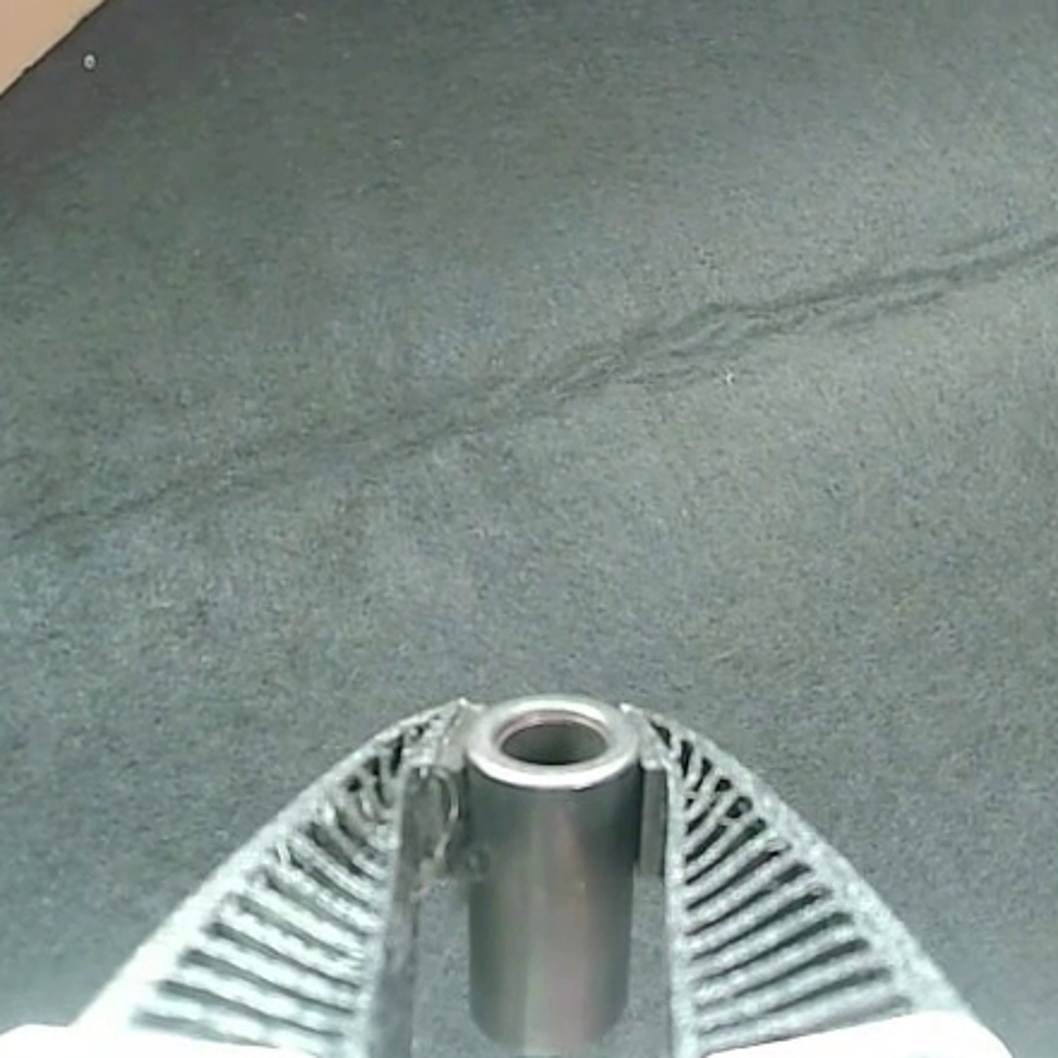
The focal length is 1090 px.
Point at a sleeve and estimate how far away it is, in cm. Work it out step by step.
Position in the image: (550, 891)
Edge pixels: (526, 1051), (560, 695)
Apparent size = √((560 − 526)² + (1051 − 695)²) = 358 px
Actual size ≈ 4.3 cm
Depth = focal length × actual size / apparent size = 1090 × 4.3 / 358 = 13.1 cm
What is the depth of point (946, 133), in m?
0.326
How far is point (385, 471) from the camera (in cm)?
25.0
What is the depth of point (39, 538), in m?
0.232
